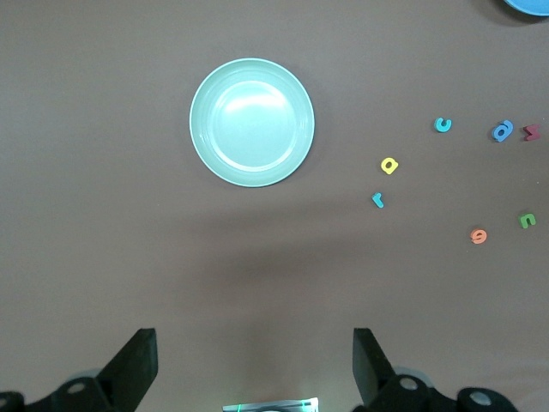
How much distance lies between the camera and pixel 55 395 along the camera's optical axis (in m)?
0.101

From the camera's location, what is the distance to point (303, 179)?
1.863ft

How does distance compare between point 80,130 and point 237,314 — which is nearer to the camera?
point 80,130

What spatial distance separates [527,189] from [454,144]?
0.159m

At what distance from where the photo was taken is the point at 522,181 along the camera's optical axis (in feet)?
1.875

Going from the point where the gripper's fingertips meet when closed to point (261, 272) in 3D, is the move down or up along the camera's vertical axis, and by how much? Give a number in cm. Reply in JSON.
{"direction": "down", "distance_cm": 5.1}

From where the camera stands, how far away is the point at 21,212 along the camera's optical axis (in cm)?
57.6

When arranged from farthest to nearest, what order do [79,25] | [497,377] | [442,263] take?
[497,377] → [442,263] → [79,25]

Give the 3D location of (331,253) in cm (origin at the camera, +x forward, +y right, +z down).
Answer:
(59.7, 9.7, 7.9)

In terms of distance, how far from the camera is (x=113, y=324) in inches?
24.60

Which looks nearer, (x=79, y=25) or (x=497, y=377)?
(x=79, y=25)

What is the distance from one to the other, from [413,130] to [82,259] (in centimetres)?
62.2

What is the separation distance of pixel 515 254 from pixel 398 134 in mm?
315

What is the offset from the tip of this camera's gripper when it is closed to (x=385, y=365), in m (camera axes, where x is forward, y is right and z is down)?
(-0.048, 0.049, -0.007)

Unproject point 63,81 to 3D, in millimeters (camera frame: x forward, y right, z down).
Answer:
(529, -343, -205)

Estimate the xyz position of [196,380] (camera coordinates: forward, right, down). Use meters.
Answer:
(0.653, -0.161, 0.338)

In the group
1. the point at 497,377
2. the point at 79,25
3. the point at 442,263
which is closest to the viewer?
the point at 79,25

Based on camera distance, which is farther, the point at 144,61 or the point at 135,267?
the point at 135,267

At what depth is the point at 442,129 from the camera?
21.47 inches

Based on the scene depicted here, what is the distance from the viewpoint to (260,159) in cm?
55.2

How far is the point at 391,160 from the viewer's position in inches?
22.03

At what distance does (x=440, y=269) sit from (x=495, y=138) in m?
0.244

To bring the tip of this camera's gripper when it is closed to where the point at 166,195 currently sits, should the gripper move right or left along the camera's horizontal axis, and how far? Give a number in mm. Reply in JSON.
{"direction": "left", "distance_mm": 180}

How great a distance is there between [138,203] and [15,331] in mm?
357

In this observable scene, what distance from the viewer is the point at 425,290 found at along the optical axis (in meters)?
0.615

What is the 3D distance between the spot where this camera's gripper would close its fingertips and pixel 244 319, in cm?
48.5

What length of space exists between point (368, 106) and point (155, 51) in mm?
351
